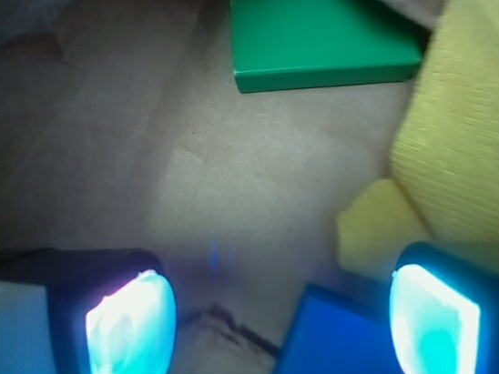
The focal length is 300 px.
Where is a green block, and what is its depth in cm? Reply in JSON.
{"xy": [328, 37], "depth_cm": 9.8}
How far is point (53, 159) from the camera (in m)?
0.079
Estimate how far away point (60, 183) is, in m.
0.081
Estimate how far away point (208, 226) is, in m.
0.101
